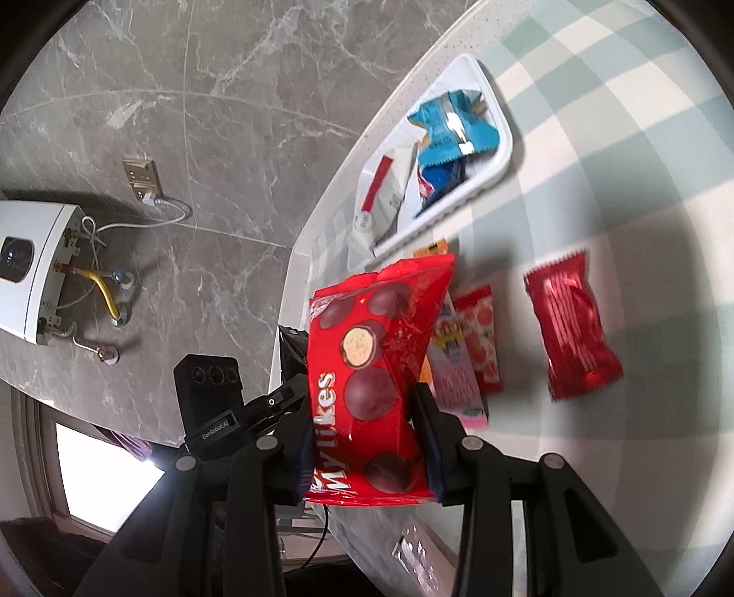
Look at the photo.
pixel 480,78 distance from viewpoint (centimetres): 17
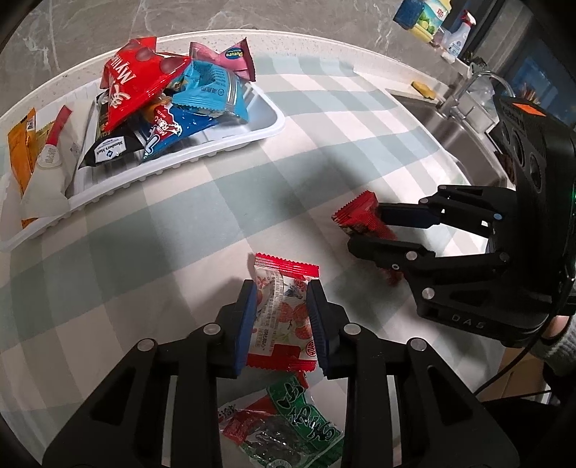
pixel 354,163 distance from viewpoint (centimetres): 21
